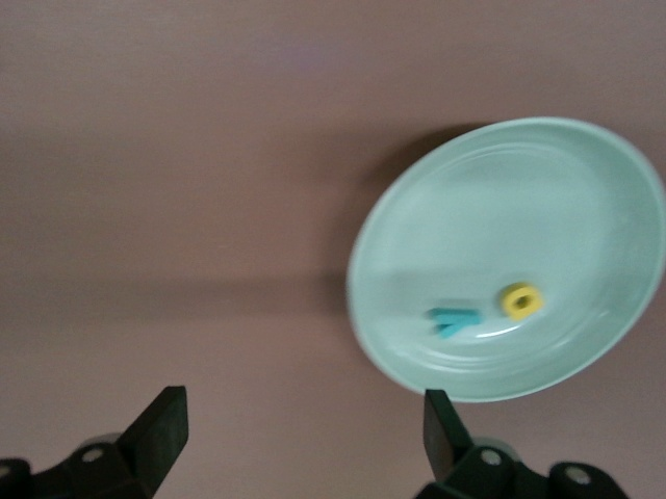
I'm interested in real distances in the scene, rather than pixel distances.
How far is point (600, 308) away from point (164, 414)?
281mm

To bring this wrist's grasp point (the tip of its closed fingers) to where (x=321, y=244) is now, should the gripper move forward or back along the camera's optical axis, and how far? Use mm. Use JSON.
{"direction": "forward", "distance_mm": 97}

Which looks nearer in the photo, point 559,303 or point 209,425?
point 559,303

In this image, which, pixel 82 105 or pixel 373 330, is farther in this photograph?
pixel 373 330

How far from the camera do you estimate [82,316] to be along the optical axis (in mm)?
276

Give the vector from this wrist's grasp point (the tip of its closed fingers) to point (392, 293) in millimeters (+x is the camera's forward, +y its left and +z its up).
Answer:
(105, -49, 31)

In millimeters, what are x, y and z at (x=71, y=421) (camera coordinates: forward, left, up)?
(315, 209, -135)

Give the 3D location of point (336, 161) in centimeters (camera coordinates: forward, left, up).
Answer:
(23.9, -0.1, 5.3)

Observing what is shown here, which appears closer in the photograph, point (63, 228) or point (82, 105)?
point (82, 105)

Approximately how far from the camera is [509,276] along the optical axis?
0.27 m

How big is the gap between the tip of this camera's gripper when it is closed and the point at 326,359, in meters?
0.14

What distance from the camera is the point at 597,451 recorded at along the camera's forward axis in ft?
1.17

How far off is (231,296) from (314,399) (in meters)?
0.11

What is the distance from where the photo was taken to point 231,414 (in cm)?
31.9

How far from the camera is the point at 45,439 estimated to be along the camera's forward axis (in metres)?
0.32

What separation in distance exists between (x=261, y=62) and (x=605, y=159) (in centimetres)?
20.1

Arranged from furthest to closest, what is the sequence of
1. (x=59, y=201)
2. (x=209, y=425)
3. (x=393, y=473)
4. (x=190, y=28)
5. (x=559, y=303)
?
(x=393, y=473), (x=209, y=425), (x=559, y=303), (x=59, y=201), (x=190, y=28)

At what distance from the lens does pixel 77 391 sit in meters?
0.30

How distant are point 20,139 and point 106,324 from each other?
0.13 meters

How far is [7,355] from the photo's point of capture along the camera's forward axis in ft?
0.94

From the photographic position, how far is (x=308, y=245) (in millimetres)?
261

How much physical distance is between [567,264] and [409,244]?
112 mm

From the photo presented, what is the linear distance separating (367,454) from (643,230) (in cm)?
26.8

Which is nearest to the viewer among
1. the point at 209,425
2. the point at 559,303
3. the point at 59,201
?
the point at 59,201

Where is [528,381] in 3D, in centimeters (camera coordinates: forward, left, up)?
(29.4, -14.2, -9.6)

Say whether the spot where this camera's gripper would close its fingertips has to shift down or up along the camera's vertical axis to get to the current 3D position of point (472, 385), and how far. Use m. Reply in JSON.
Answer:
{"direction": "down", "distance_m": 0.040}

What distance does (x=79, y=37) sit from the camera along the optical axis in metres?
0.21
